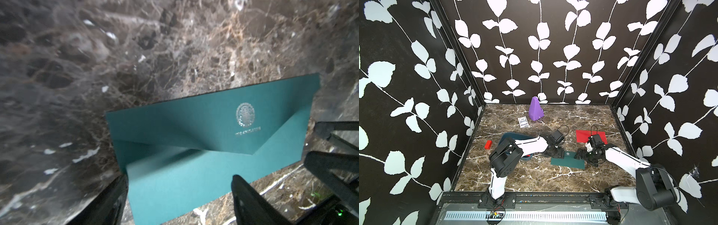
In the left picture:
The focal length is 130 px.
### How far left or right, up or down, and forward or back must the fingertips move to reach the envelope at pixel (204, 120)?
Right 24 mm, then up 31 mm, then forward 29 mm.

